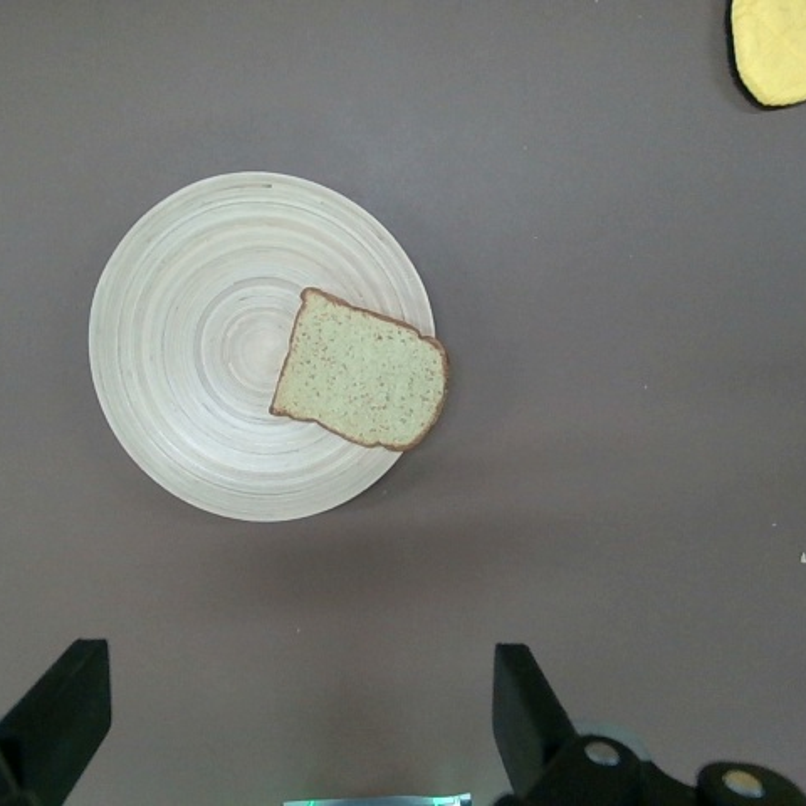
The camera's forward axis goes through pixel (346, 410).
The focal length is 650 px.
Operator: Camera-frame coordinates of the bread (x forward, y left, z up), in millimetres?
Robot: (545, -13, 32)
